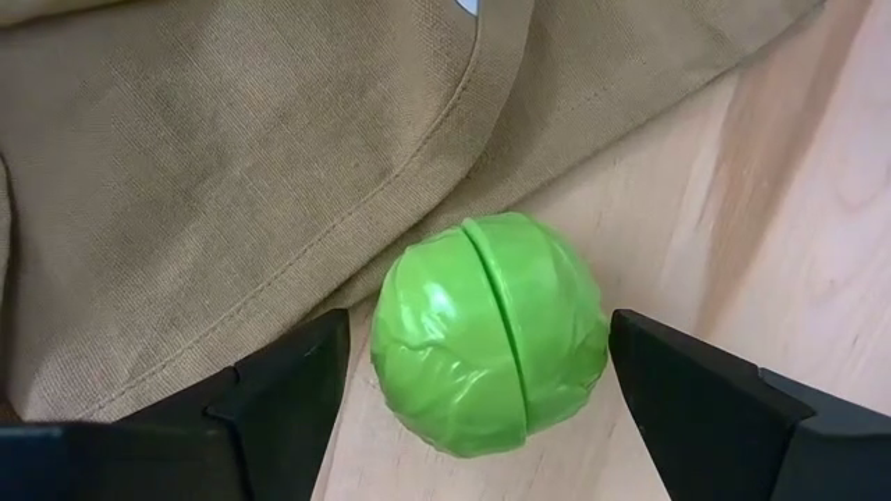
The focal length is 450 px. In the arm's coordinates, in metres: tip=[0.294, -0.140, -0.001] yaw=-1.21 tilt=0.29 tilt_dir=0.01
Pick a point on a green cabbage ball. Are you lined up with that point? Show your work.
Green cabbage ball: pixel (490, 334)
Going straight down, the gripper lands at: (490, 332)
Gap right in the picture: about -0.004 m
Gap up in the picture: about 0.006 m
Picture right, in the arm's axes = (cos(yaw), sin(yaw)) = (cos(-1.21), sin(-1.21)) = (0.353, -0.936)
Picture up, in the arm's axes = (-sin(yaw), cos(yaw)) = (0.936, 0.353)
Move = gap right * picture right + gap up * picture up = -0.004 * (0.353, -0.936) + 0.006 * (0.936, 0.353) = (0.004, 0.006) m
New position = tip + move = (0.294, -0.140) + (0.004, 0.006) = (0.298, -0.134) m
Length of the move = sqrt(0.004^2 + 0.006^2) = 0.007 m
Lined up (within 0.02 m)? 0.007 < 0.02, so yes
